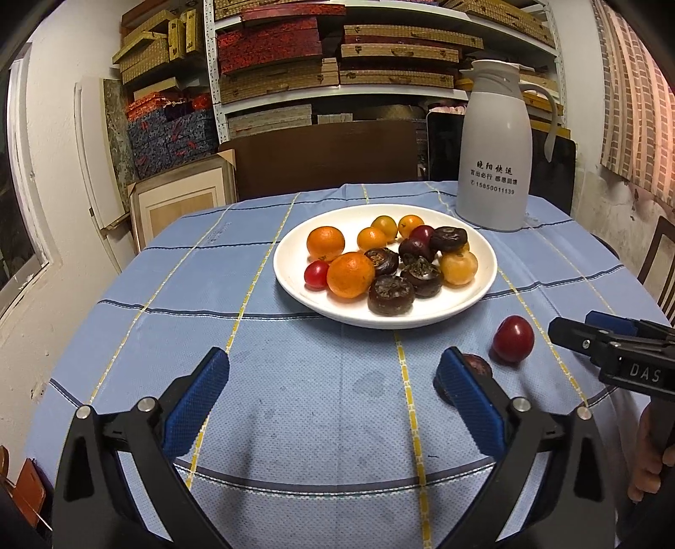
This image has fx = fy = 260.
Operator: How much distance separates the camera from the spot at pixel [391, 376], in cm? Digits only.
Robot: 19
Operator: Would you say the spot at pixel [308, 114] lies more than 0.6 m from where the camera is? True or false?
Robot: True
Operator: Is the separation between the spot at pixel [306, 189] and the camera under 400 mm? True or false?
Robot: False
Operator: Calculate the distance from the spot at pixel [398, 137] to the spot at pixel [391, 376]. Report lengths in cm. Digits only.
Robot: 111
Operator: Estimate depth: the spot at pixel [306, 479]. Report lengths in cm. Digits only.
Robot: 13
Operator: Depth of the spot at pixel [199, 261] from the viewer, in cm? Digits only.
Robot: 37
